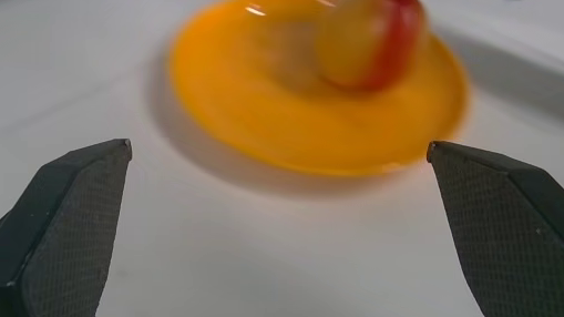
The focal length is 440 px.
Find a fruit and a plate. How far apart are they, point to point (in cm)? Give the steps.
Fruit: at (370, 37), depth ≈ 25.7 cm
Plate: at (253, 85), depth ≈ 29.0 cm
Gap in the image plane ≈ 7.3 cm
Depth gap = 29.0 - 25.7 = 3.3 cm
Distance = sqrt(gap in the image plane^2 + depth gap^2) = sqrt(7.3^2 + 3.3^2) = 8.0 cm
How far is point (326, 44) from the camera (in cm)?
27.9
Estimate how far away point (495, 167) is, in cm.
7.6
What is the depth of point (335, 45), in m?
0.272
